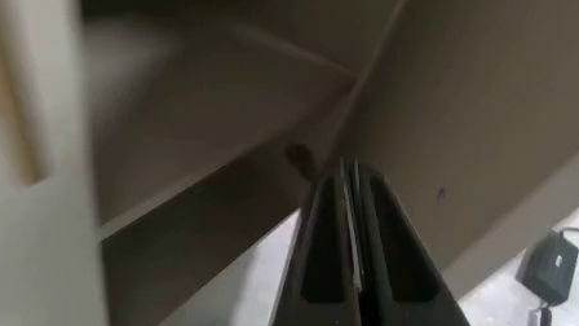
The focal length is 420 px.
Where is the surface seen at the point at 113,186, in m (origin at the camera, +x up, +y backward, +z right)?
(-0.019, -0.329, -0.134)

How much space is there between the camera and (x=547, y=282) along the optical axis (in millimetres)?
883

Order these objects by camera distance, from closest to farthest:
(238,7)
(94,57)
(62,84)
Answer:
(62,84), (94,57), (238,7)

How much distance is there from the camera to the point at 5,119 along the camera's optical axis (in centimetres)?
15.3

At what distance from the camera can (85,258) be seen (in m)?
0.290

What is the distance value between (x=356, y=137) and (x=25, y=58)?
41.9 centimetres

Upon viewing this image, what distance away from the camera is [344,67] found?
21.10 inches

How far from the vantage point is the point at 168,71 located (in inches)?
17.65

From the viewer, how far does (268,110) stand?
1.469 feet

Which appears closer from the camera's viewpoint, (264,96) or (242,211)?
(264,96)

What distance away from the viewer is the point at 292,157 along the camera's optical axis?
647 mm

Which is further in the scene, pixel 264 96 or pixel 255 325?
pixel 255 325

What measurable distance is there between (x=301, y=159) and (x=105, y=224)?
374mm

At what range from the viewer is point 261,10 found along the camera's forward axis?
0.574 metres

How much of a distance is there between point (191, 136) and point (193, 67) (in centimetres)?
10.5

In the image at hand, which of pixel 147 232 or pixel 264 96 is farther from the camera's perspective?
pixel 147 232

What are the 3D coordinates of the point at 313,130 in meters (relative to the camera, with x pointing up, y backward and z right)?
(0.047, -0.608, 0.035)

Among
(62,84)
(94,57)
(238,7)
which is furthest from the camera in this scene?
(238,7)

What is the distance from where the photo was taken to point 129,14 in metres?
0.502

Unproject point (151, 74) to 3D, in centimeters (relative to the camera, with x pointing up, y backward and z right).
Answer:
(8.8, -43.9, -13.7)

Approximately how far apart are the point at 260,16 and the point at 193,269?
1.164 feet

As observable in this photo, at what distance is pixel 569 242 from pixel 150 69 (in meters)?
1.026

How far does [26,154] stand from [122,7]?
0.396 meters
